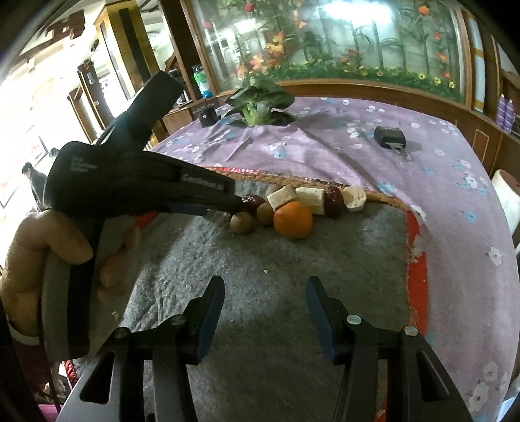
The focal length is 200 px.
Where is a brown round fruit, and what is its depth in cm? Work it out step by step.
Pixel: (264, 213)
Endpoints: (261, 204), (271, 225)
Span in the image = √((271 − 261)² + (225 − 204)²) = 23 px
Real span ≈ 2.2 cm
Distance from the camera = focal length × real span ÷ span in the image = 200 × 2.2 ÷ 23 = 19.1 cm
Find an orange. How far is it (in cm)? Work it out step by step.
Pixel: (293, 218)
Endpoints: (273, 220), (312, 220)
Span in the image = 312 − 273 = 39 px
Real span ≈ 3.4 cm
Distance from the camera = focal length × real span ÷ span in the image = 200 × 3.4 ÷ 39 = 17.4 cm
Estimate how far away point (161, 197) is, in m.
0.10
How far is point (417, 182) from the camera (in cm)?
19.6
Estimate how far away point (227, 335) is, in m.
0.14
